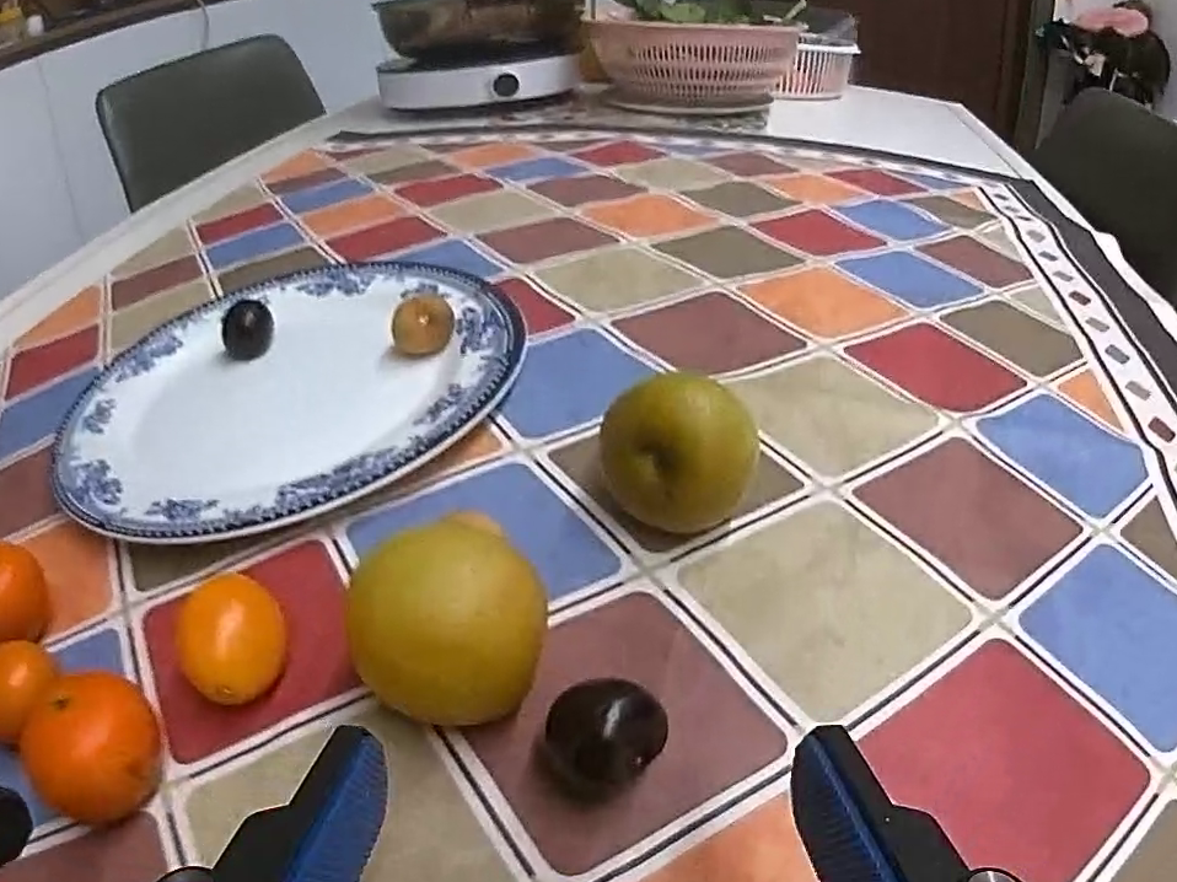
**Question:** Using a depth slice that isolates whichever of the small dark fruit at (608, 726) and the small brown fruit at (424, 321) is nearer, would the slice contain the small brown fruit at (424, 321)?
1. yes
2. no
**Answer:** 2

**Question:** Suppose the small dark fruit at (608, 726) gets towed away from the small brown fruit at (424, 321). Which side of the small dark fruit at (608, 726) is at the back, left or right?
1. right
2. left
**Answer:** 2

